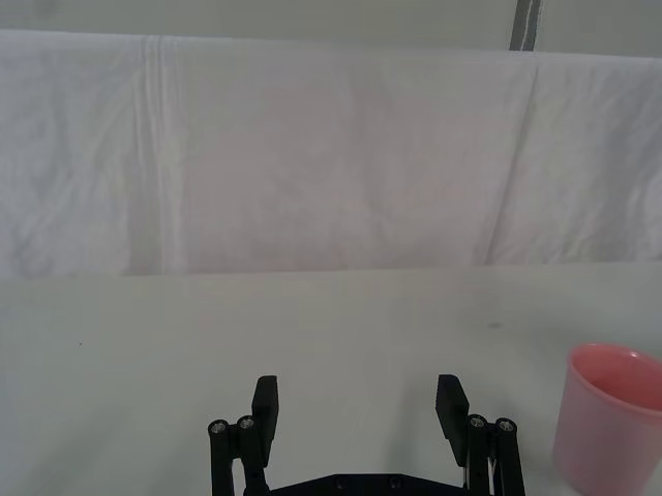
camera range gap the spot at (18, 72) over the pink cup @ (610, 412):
23.2 cm
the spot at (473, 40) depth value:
62.0 cm
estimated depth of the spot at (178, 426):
32.6 cm
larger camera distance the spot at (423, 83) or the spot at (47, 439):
the spot at (423, 83)
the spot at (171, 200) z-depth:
56.5 cm
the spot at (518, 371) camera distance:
39.5 cm
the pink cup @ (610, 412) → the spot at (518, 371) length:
15.3 cm
